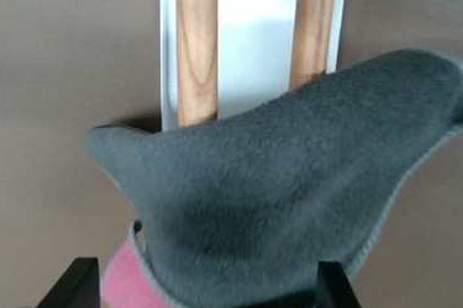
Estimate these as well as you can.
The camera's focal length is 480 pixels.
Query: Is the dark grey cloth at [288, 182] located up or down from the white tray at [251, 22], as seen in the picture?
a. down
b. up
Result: a
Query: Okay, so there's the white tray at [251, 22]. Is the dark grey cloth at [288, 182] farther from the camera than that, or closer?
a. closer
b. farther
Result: a
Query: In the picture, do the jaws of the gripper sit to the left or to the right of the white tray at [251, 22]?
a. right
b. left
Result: b
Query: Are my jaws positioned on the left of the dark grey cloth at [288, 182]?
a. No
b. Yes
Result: b
